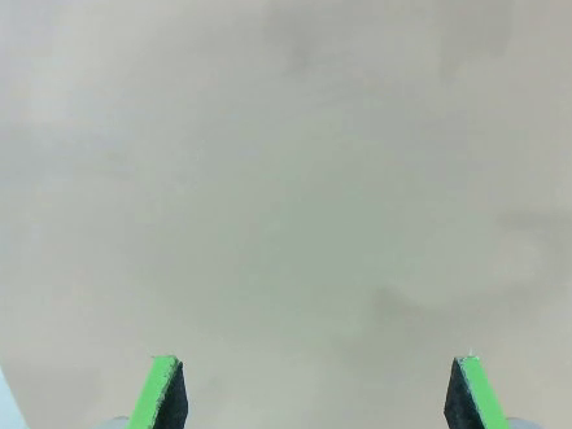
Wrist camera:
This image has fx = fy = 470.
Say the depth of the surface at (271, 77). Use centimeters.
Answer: 30.1
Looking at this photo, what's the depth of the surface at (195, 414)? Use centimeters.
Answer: 33.2
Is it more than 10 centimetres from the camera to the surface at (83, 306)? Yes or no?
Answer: yes
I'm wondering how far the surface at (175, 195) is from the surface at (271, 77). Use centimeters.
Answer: 10.2
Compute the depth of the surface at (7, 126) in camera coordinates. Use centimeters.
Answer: 31.2
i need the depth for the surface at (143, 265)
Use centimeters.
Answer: 32.0
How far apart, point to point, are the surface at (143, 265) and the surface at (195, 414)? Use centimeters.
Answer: 12.1
